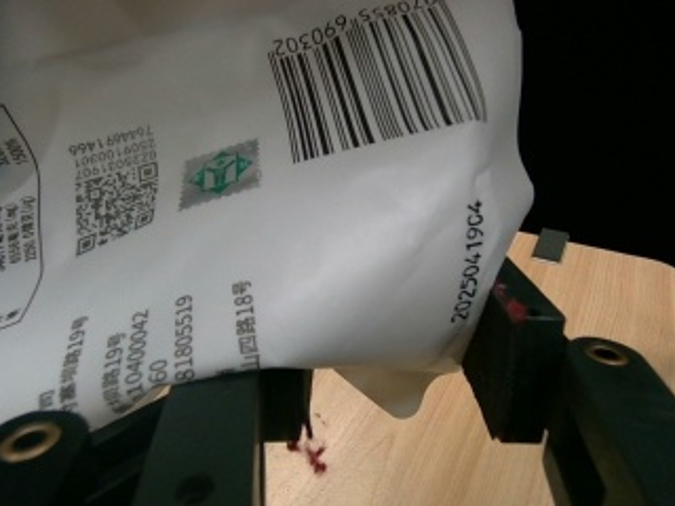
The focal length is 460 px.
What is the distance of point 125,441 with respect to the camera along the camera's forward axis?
0.061 meters

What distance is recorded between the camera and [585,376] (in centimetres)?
6.5

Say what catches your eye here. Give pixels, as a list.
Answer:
- pouch (315,211)

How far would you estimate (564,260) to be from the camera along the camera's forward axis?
1.122 ft

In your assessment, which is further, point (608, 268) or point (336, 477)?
point (608, 268)

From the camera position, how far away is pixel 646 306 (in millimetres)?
295

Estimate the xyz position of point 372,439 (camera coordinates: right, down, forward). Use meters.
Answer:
(0.017, 0.093, 0.227)

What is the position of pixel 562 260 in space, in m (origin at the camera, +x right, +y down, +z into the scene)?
(0.169, 0.005, 0.342)

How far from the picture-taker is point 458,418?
23.5cm

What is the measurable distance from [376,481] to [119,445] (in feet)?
0.575

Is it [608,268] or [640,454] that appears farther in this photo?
[608,268]

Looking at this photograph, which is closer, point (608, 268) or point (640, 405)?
point (640, 405)

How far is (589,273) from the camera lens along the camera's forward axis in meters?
0.327

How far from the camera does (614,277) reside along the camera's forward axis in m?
0.322

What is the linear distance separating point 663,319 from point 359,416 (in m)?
0.203

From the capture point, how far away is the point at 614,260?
1.109 ft

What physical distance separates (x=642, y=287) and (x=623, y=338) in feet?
0.196

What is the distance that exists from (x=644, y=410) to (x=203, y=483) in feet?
0.180
